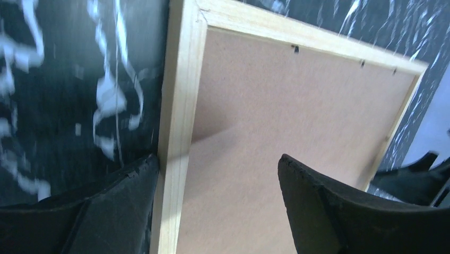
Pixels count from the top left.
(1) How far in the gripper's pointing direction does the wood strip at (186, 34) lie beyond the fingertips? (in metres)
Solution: Around 0.03 metres.
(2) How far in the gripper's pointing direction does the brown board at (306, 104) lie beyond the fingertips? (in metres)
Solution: Around 0.08 metres.
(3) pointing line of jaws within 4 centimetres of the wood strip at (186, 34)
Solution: No.
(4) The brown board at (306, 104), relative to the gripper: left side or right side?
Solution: Right.
